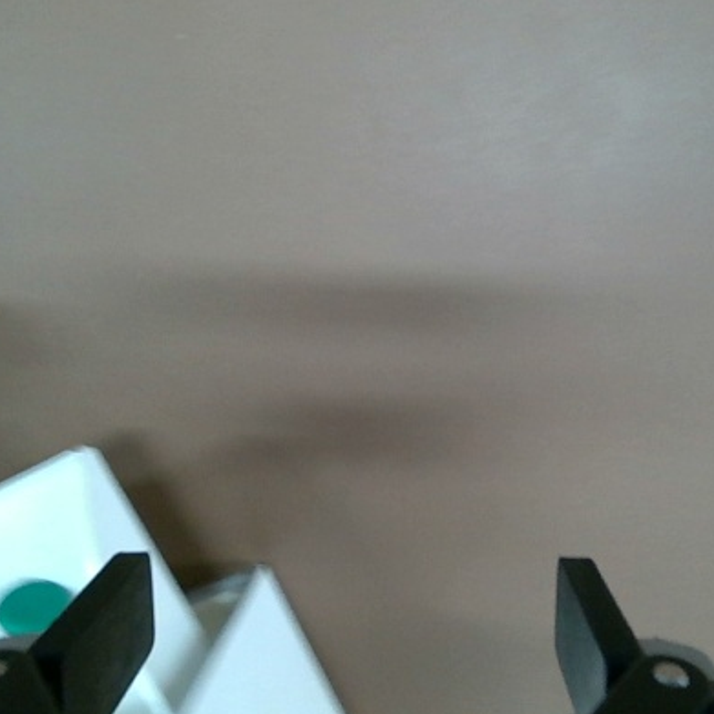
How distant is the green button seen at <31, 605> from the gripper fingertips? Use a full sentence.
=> Distance from the claw tips to the green button seen at <31, 605> is estimated at 339 mm.
